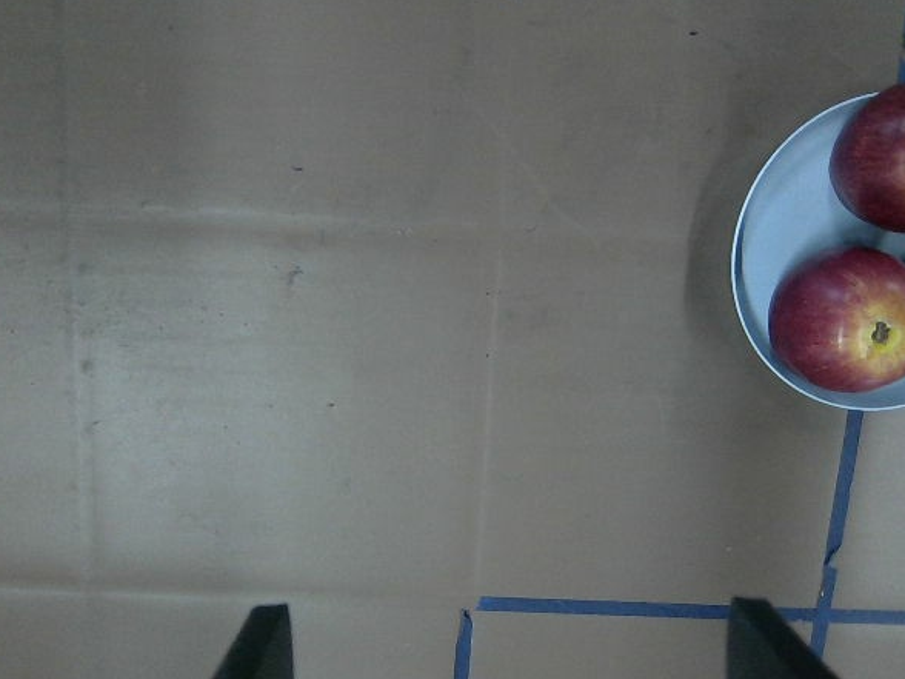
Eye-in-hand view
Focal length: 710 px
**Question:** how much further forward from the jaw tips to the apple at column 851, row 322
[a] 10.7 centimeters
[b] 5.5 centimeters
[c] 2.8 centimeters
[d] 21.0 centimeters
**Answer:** d

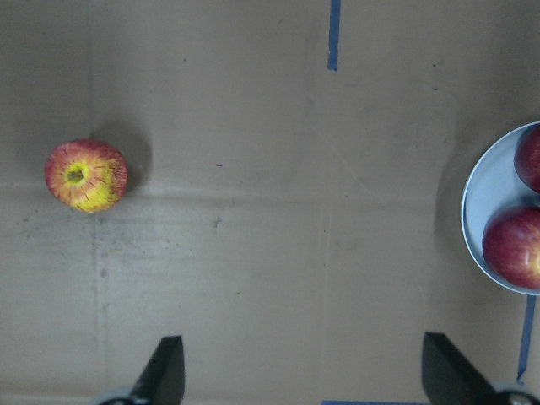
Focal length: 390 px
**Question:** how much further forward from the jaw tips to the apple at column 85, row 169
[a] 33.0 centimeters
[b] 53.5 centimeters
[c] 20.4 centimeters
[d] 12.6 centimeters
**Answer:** c

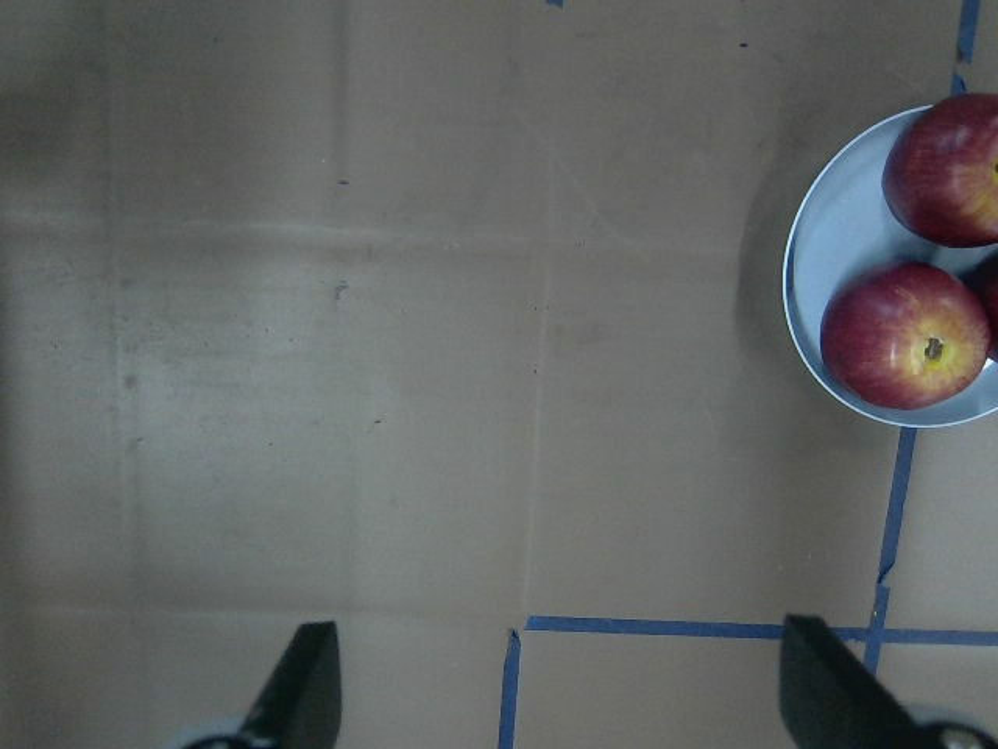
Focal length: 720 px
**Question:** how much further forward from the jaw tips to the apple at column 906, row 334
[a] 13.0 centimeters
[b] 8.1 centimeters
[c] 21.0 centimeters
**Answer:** c

